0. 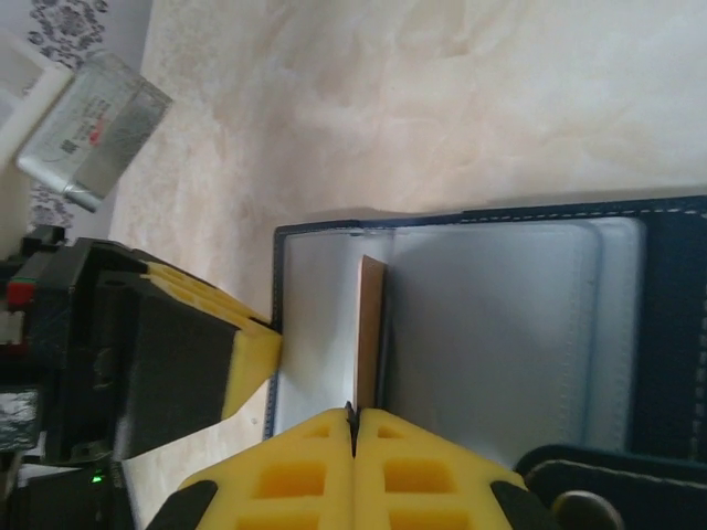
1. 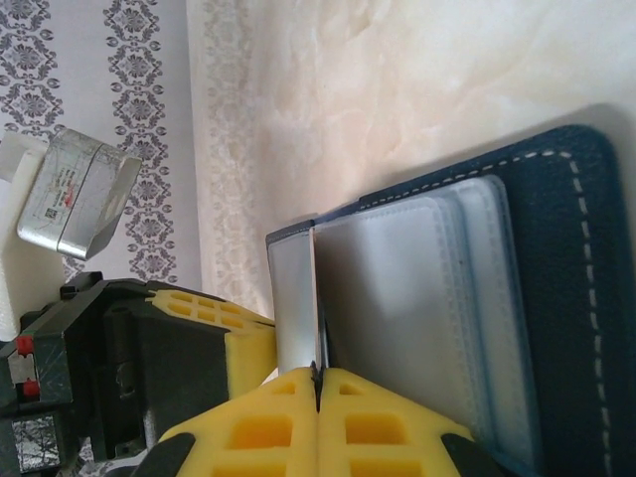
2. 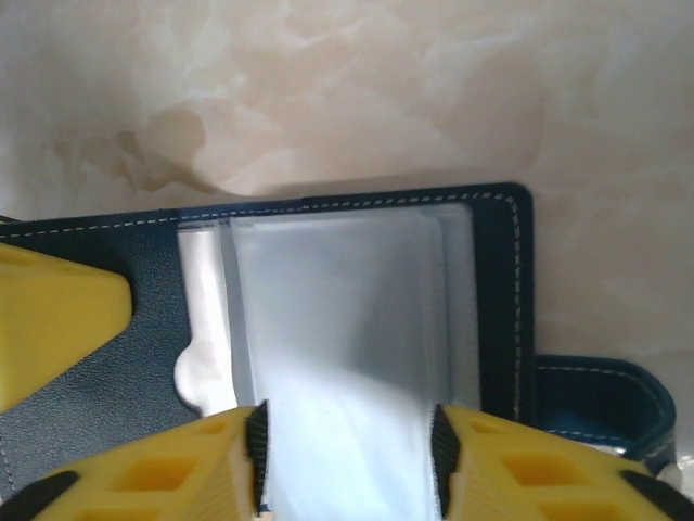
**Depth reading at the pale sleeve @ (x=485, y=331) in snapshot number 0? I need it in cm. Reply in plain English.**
11.2 cm from the camera.

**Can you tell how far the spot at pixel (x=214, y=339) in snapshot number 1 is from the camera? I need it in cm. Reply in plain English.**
15.1 cm.

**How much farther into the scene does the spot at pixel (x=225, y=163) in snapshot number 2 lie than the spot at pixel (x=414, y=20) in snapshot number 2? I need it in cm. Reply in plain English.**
The spot at pixel (x=225, y=163) in snapshot number 2 is 3.0 cm farther back.

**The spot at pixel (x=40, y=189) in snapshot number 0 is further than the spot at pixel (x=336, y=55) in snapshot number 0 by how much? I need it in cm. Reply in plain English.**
It's 35.9 cm farther away.

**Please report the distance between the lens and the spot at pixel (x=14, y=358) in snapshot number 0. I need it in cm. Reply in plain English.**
11.5 cm or so.

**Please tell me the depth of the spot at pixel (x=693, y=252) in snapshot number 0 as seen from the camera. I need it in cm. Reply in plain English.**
Roughly 8.1 cm.

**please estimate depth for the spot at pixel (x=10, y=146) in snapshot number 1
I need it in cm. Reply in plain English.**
Looks like 13.5 cm.

